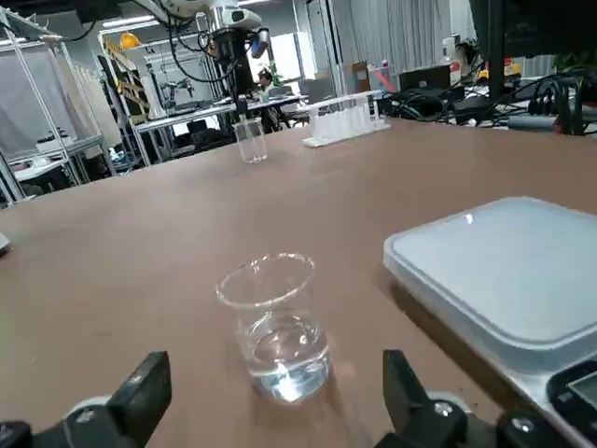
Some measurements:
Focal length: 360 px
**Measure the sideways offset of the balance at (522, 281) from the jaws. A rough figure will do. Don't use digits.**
right: one hundred thirty-nine millimetres

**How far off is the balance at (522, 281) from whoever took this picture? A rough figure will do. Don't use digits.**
two hundred ten millimetres

